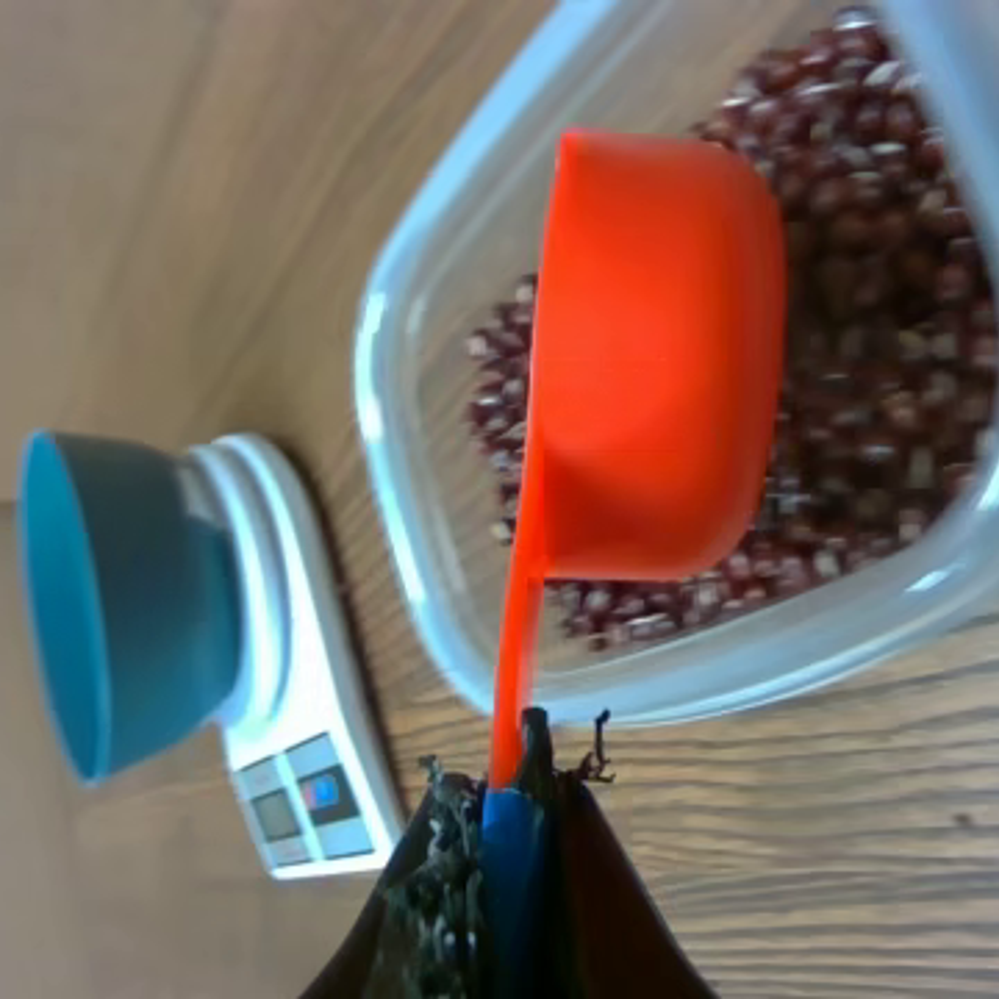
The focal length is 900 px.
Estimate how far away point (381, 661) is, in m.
0.39
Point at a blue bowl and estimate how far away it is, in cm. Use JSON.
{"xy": [129, 564], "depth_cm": 35.3}
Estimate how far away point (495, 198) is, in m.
0.19
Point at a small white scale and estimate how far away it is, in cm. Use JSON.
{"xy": [317, 803], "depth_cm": 41.6}
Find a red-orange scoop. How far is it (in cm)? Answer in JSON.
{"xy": [659, 320], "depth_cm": 10.2}
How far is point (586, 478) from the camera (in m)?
0.10
